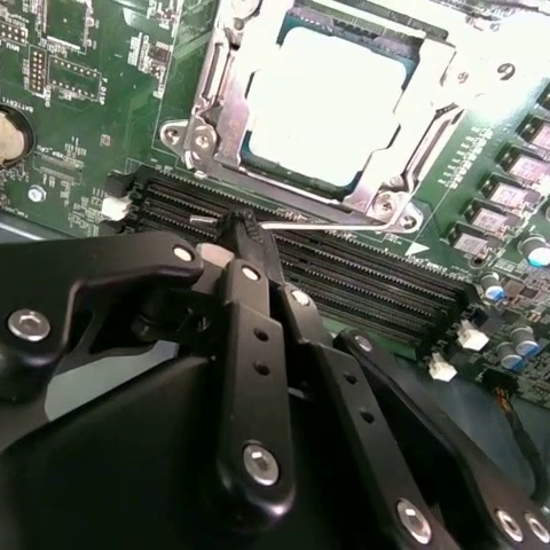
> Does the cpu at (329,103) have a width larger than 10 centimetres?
No
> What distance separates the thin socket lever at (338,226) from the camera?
17.7 centimetres
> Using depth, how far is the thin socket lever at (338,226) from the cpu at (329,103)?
4.9 centimetres
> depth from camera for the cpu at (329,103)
14.6 centimetres
